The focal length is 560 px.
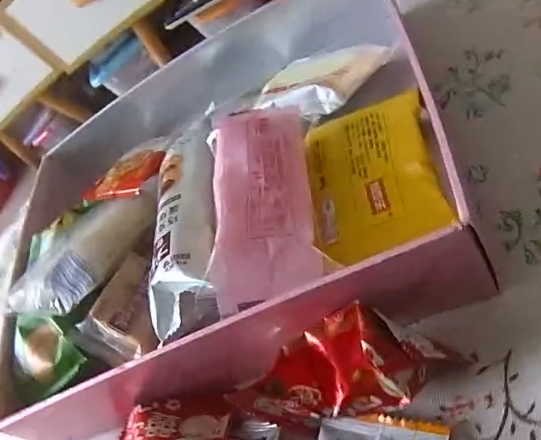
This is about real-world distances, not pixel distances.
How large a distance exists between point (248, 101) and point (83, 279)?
12.6cm

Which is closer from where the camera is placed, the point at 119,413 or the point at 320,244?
the point at 320,244

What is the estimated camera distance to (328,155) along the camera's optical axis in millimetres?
234

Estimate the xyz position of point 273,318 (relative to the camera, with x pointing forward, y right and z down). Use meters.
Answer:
(0.184, 0.001, 0.033)

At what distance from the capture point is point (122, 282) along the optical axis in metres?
0.249

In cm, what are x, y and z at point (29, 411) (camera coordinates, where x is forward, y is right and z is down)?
(23.2, -11.5, 8.0)

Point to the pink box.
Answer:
(249, 369)

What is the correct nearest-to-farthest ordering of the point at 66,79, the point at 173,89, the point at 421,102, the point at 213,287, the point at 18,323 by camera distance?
1. the point at 213,287
2. the point at 421,102
3. the point at 18,323
4. the point at 173,89
5. the point at 66,79

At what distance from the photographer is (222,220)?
0.645 ft

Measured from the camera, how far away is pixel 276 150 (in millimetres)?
216

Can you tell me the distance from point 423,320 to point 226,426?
0.278ft

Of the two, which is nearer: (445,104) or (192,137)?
(445,104)

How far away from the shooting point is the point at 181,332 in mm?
213

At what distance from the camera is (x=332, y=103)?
0.813 ft

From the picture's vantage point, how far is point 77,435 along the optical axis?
25.5 centimetres

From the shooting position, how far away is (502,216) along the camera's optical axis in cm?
19.5

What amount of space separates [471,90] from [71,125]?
117.6 centimetres

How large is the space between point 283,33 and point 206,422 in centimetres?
21.6
